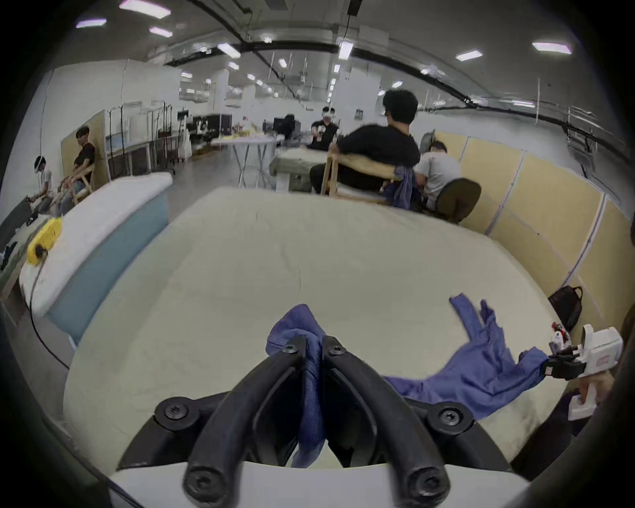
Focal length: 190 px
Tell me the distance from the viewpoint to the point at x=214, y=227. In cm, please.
Approximately 56.0 centimetres
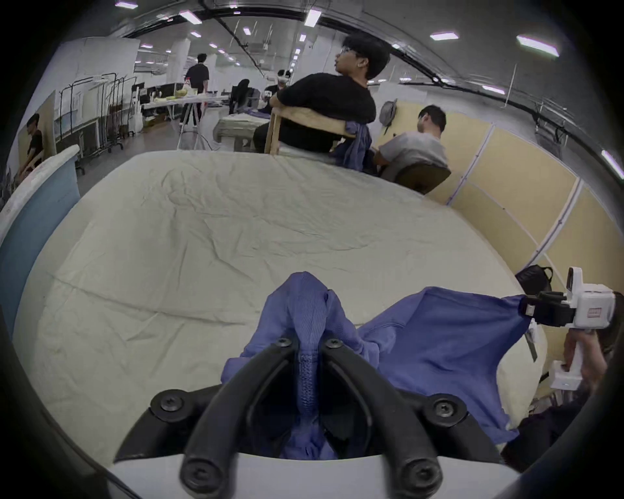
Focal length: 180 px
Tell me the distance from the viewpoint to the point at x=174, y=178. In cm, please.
Approximately 41.3 centimetres
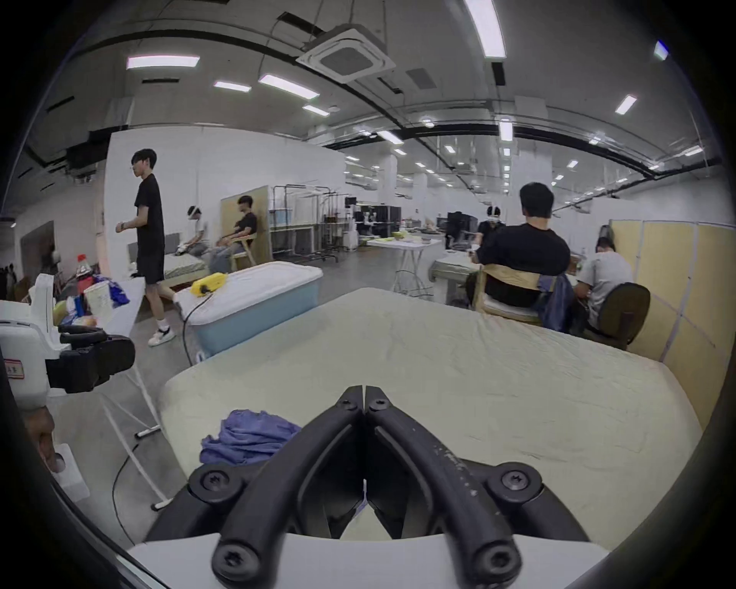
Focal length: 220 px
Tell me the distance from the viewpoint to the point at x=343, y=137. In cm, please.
Approximately 638.4 centimetres
